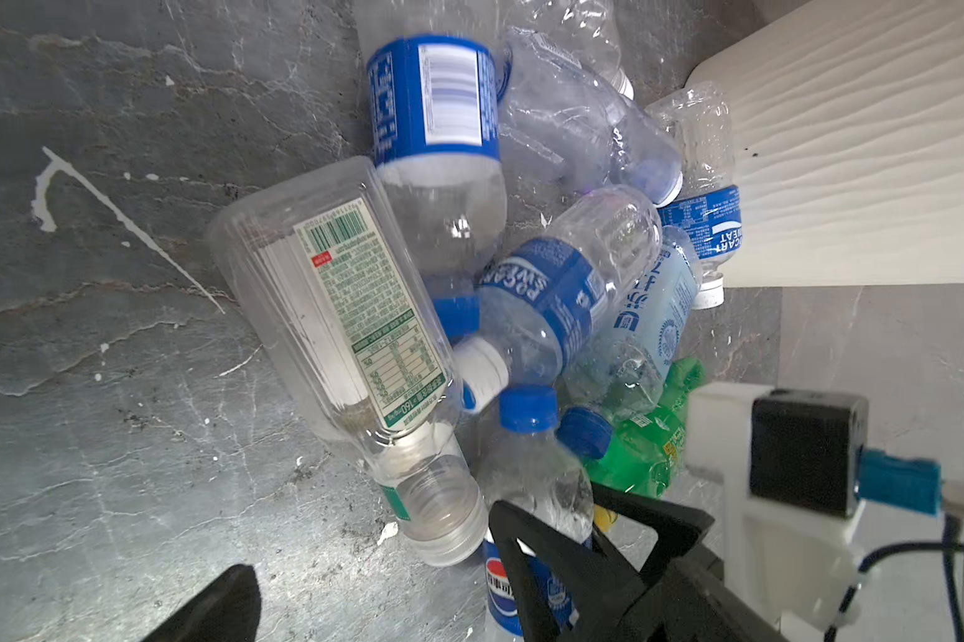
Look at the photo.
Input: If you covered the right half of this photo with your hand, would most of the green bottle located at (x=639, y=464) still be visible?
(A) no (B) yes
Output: (A) no
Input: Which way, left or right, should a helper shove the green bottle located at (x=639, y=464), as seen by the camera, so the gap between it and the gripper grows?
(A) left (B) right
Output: (B) right
